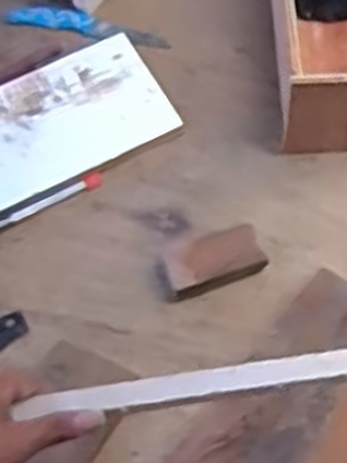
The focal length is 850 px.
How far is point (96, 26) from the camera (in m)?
0.941
